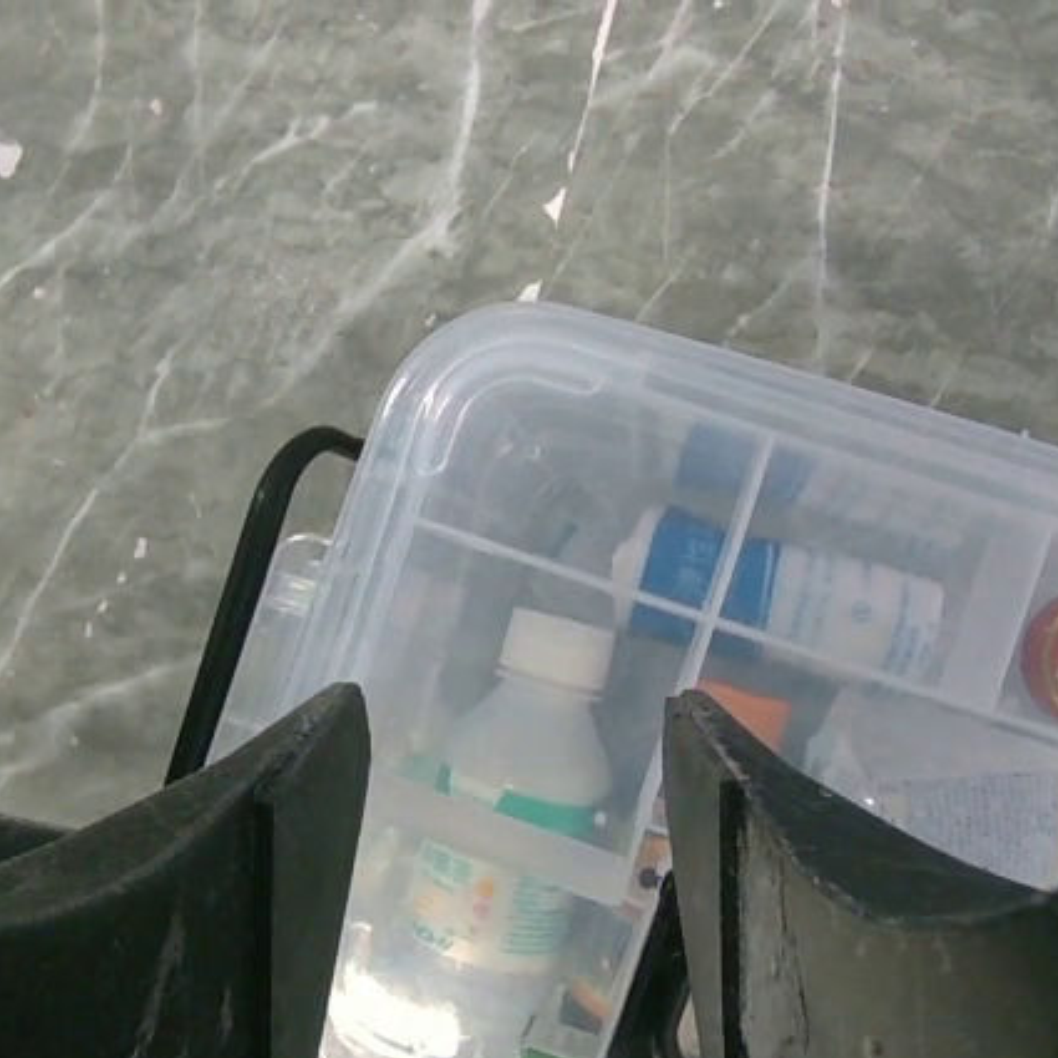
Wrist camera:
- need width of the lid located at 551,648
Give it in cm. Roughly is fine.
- 1 centimeter
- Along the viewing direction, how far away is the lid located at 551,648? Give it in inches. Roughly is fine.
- 6 inches
